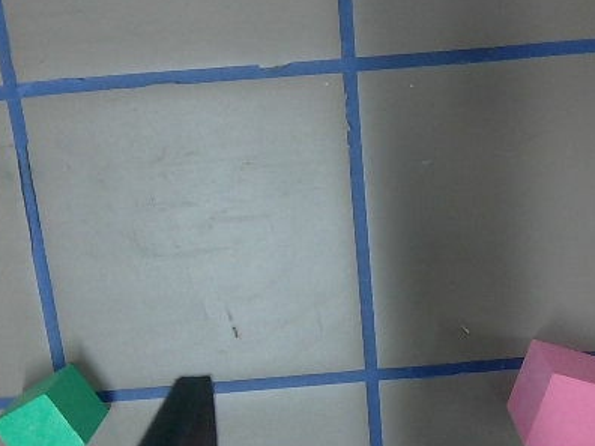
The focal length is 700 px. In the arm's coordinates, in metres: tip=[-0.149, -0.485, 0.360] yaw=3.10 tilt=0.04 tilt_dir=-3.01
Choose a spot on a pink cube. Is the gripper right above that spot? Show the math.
Pink cube: pixel (567, 400)
Going straight down, the gripper lands at: (379, 172)
Offset right in the image ≈ 0.127 m
Offset up in the image ≈ -0.154 m
Image right, in the arm's axes = (cos(yaw), sin(yaw)) = (cos(3.10), sin(3.10)) = (-0.999, 0.042)
Image up, in the arm's axes = (-sin(yaw), cos(yaw)) = (-0.042, -0.999)
Move = offset right * image right + offset up * image up = 0.127 * (-0.999, 0.042) + (-0.154) * (-0.042, -0.999) = (-0.120, 0.159) m
New position = tip + move = (-0.149, -0.485) + (-0.120, 0.159) = (-0.269, -0.326) m
Length of the move = sqrt((-0.120)^2 + 0.159^2) = 0.199 m
Lined up (within 0.02 m)? 0.199 >= 0.02, so no
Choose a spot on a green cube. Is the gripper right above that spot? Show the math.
Green cube: pixel (53, 421)
Going straight down, the gripper lands at: (379, 172)
Offset right in the image ≈ -0.234 m
Offset up in the image ≈ -0.166 m
Image right, in the arm's axes = (cos(yaw), sin(yaw)) = (cos(3.10), sin(3.10)) = (-0.999, 0.042)
Image up, in the arm's axes = (-sin(yaw), cos(yaw)) = (-0.042, -0.999)
Move = offset right * image right + offset up * image up = -0.234 * (-0.999, 0.042) + (-0.166) * (-0.042, -0.999) = (0.241, 0.156) m
New position = tip + move = (-0.149, -0.485) + (0.241, 0.156) = (0.092, -0.329) m
Length of the move = sqrt(0.241^2 + 0.156^2) = 0.287 m
Lined up (within 0.02 m)? 0.287 >= 0.02, so no
